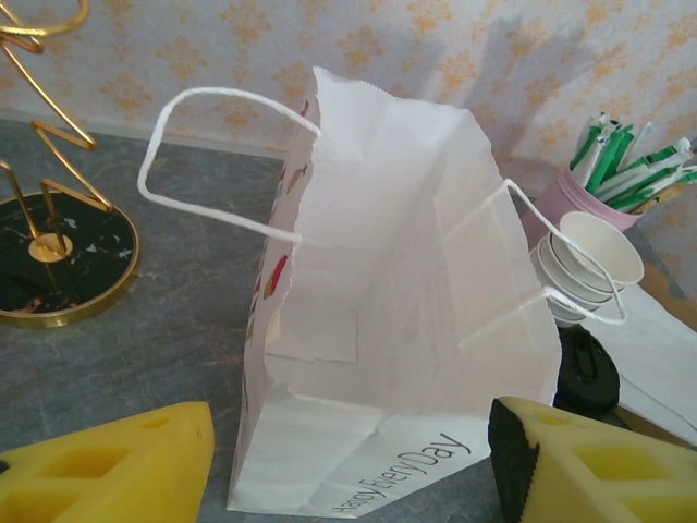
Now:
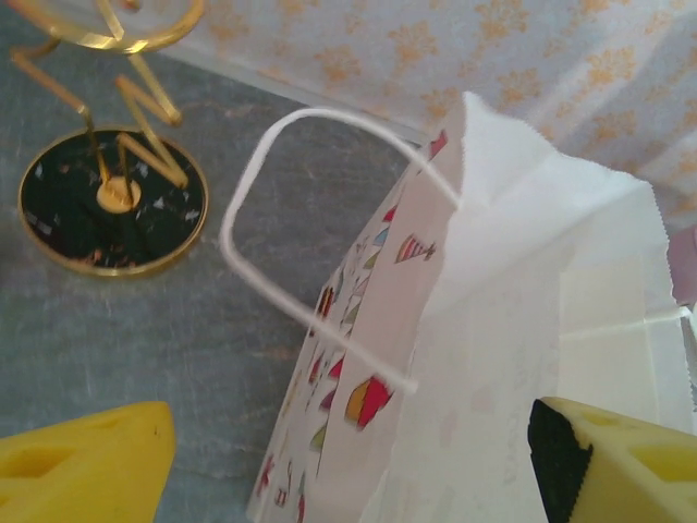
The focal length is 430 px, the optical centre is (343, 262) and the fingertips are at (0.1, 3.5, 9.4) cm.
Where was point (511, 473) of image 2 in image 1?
[436, 362]
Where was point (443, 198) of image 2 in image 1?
[310, 133]
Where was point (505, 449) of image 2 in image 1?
[431, 352]
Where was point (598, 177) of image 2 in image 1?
[431, 112]
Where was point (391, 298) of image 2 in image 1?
[284, 214]
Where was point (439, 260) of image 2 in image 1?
[310, 170]
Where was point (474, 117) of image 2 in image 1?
[323, 82]
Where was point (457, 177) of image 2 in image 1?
[318, 119]
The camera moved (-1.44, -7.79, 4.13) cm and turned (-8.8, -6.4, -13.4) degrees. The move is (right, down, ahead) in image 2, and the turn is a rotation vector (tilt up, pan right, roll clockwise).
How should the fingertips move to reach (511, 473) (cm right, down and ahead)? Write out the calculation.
Same point in image 1: (436, 362)
Lens distortion: small
Corrected for the turn = (436, 362) rotated by (8.8, 6.4, 13.4) degrees = (466, 321)
Parallax in y = 321 - 473 = -152 px
Pixels from centre = 321 - 262 = 59 px
Depth = (focal length * move down - pixels from centre * move ahead) / parallax = (430 * (-7.79) - 59 * 4.13) / (-152) = (-3349.7 - 243.67) / (-152) = -3593.37 / (-152) = 23.6 cm
Right of the camera = (x - centre x) * depth / focal length = (511 - 343) * 23.6 / 430 = 9.2 cm
Down from the camera = (y - centre y) * depth / focal length = (473 - 262) * 23.6 / 430 = 11.6 cm
Offset = (right, down, depth) - fingertips = (9.2, 11.6, 23.6) - (0.1, 3.5, 9.4) = (9.1, 8.1, 14.2) cm
Between the fingers? no
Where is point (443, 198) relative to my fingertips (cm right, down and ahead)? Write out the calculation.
Same point in image 1: (310, 133)
Lens distortion: small
Corrected for the turn = (310, 133) rotated by (8.8, 6.4, 13.4) degrees = (398, 58)
Parallax in y = 58 - 198 = -140 px
Pixels from centre = 58 - 262 = -204 px
Depth = (focal length * move down - pixels from centre * move ahead) / parallax = (430 * (-7.79) - (-204) * 4.13) / (-140) = (-3349.7 - (-842.52)) / (-140) = -2507.18 / (-140) = 17.9 cm
Right of the camera = (x - centre x) * depth / focal length = (443 - 343) * 17.9 / 430 = 4.2 cm
Down from the camera = (y - centre y) * depth / focal length = (198 - 262) * 17.9 / 430 = -2.7 cm
Offset = (right, down, depth) - fingertips = (4.2, -2.7, 17.9) - (0.1, 3.5, 9.4) = (4.1, -6.2, 8.5) cm
Between the fingers? no
